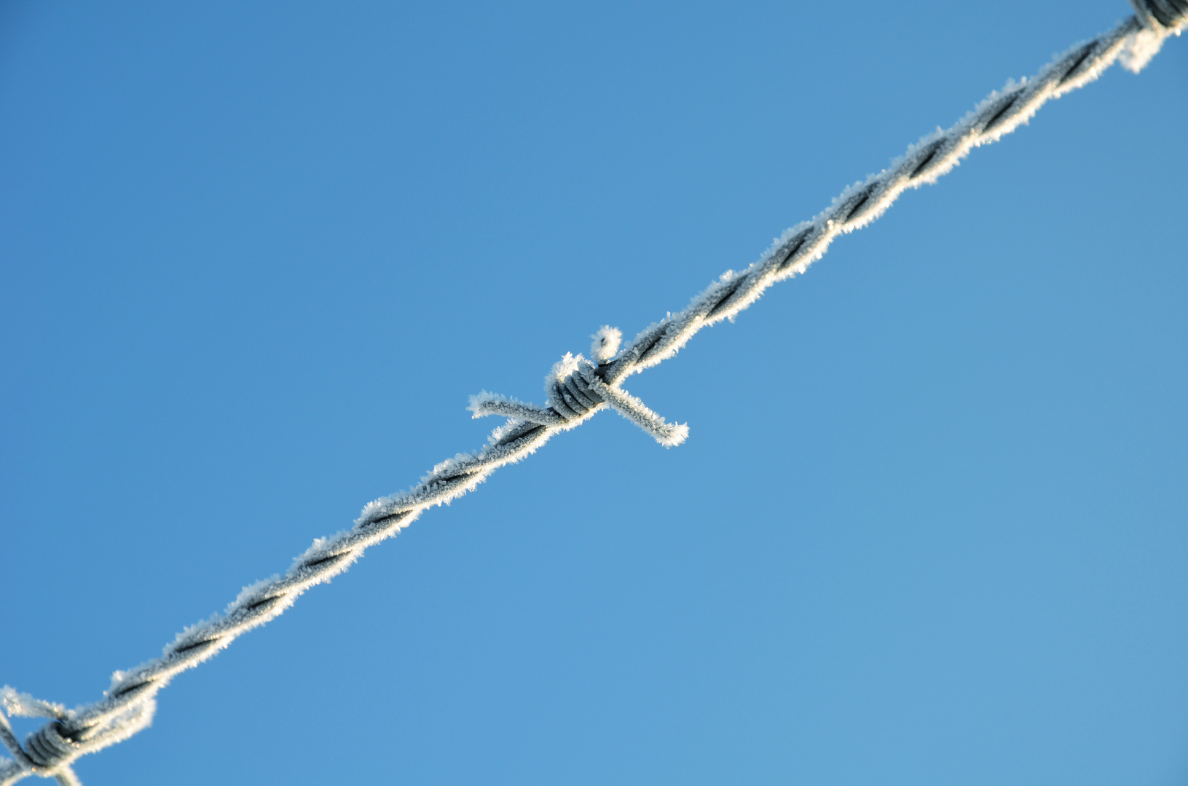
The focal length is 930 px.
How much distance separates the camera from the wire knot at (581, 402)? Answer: Roughly 14.1 centimetres from the viewpoint.
